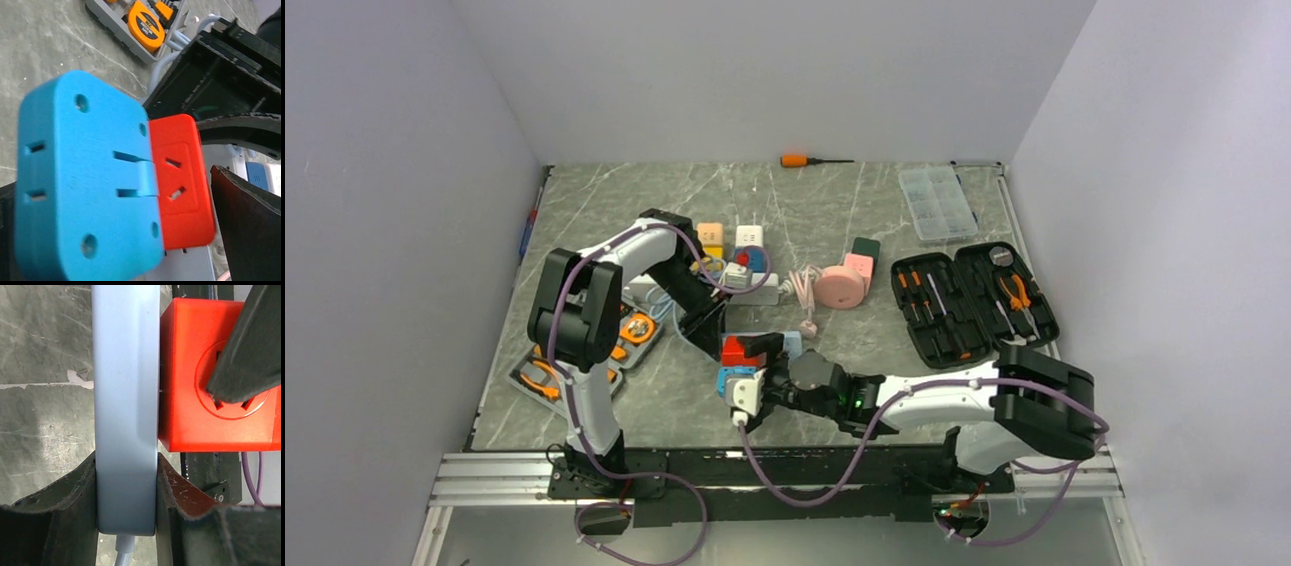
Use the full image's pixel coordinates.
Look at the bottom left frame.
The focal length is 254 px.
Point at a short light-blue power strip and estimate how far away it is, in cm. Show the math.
Position in the image: (125, 402)
Edge pixels: (95, 425), (157, 425)
Size in the image = 157 - 95 = 62 px
Real size ≈ 2.6 cm
Distance from the camera = focal length · real size / size in the image = 254 · 2.6 / 62 = 10.7 cm
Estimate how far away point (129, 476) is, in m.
0.11
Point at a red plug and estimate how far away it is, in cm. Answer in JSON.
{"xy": [226, 408], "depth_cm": 9.7}
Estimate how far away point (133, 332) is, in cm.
9.6
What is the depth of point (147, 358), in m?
0.10
